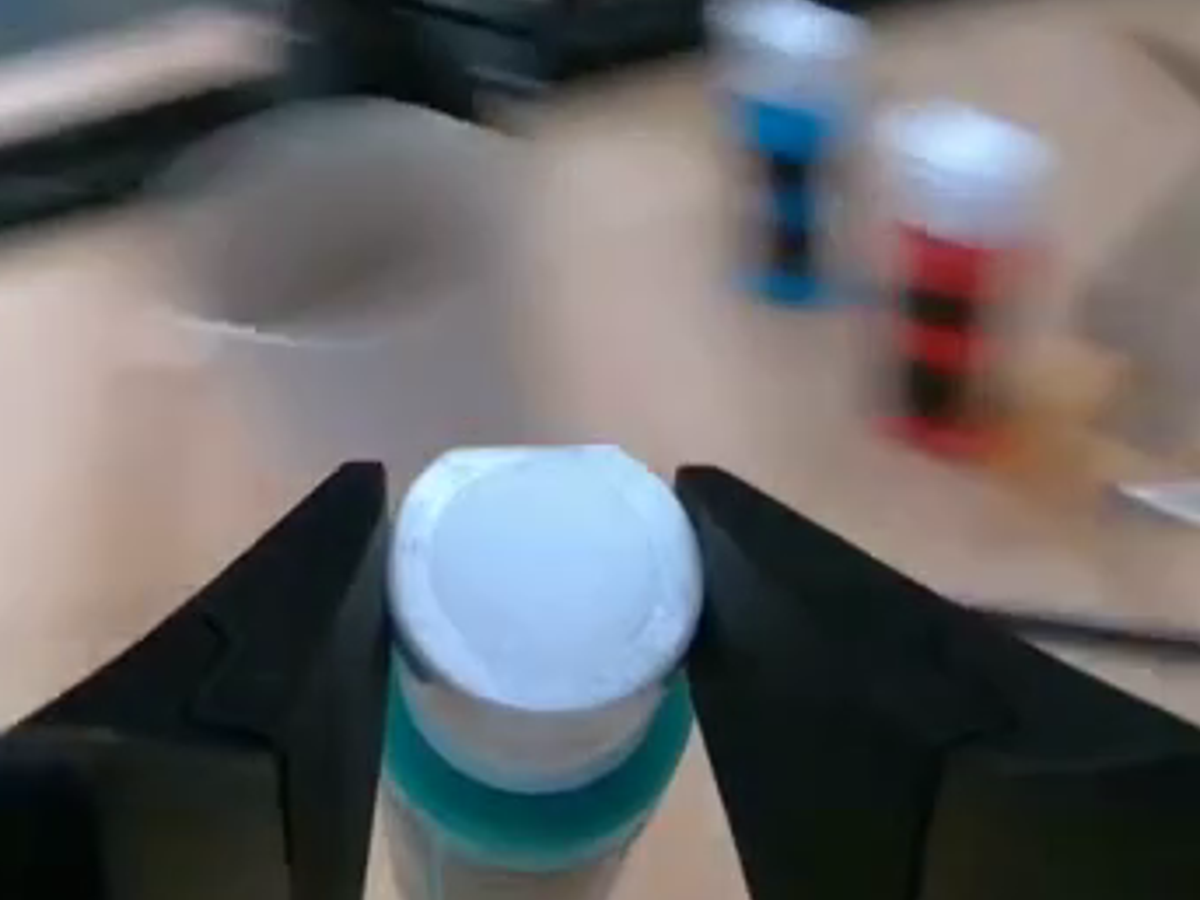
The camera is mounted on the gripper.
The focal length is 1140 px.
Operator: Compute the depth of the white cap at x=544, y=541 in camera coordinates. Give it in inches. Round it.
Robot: 4 in
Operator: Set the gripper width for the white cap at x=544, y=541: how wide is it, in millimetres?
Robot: 24 mm
